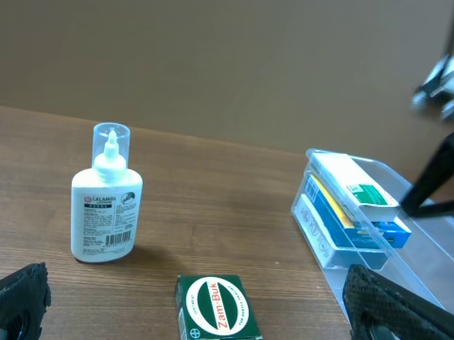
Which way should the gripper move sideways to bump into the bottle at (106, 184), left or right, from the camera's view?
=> left
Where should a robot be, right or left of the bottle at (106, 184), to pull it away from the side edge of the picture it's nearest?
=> right
